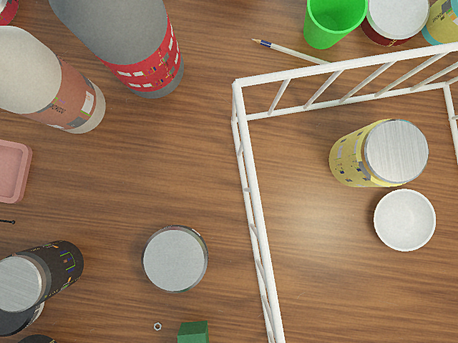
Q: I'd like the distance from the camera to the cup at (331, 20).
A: The camera is 56.9 cm from the cup at (331, 20).
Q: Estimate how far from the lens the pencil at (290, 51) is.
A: I'd estimate 56.5 cm.
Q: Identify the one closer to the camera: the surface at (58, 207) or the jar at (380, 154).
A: The jar at (380, 154), I think.
